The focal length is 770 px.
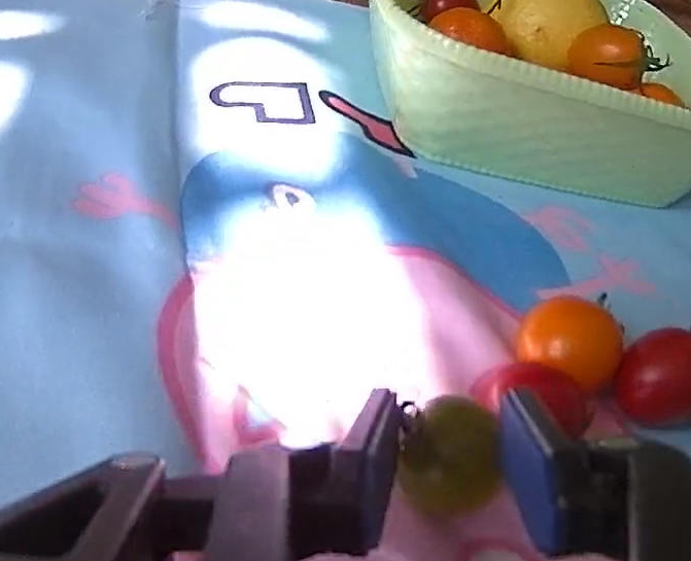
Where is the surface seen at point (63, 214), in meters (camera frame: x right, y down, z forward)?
(-0.080, -0.017, 0.205)

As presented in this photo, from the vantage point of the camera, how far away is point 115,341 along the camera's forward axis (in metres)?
0.180

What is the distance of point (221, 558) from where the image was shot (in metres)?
0.076

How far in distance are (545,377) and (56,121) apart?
17.0cm

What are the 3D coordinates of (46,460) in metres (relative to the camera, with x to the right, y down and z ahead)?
(-0.064, 0.038, 0.152)

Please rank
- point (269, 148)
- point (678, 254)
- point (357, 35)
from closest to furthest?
point (269, 148), point (678, 254), point (357, 35)

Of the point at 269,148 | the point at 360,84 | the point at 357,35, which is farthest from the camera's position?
the point at 357,35

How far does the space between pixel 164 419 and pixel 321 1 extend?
0.255 meters

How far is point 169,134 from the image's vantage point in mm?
246

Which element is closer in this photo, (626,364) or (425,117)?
(626,364)

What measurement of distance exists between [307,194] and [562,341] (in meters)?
0.094

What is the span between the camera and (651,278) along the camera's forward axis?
263 millimetres

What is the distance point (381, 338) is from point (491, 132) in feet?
0.333

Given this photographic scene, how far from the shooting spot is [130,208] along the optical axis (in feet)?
0.703

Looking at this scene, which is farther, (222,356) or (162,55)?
(162,55)

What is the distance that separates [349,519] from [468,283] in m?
0.136

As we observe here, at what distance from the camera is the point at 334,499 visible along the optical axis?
10.6cm

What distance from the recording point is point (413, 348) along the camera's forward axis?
20.5 cm

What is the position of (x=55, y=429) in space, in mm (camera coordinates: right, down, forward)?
(-64, 33, 158)

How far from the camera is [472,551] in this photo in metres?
0.165

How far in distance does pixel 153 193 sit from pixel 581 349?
0.425ft

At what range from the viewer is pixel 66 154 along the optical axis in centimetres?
22.4
